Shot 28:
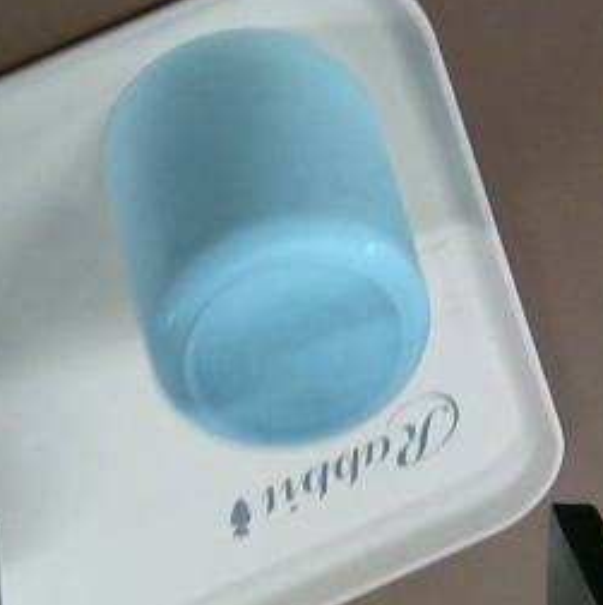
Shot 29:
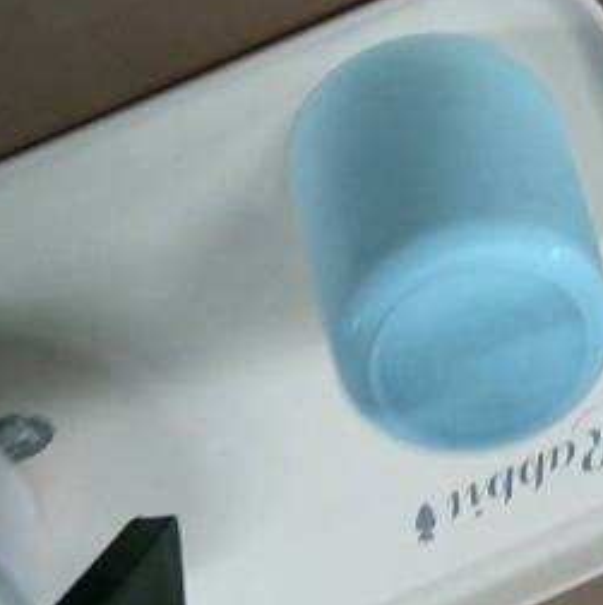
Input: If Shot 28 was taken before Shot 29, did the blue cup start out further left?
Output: Yes.
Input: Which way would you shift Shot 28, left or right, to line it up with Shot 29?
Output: Right.
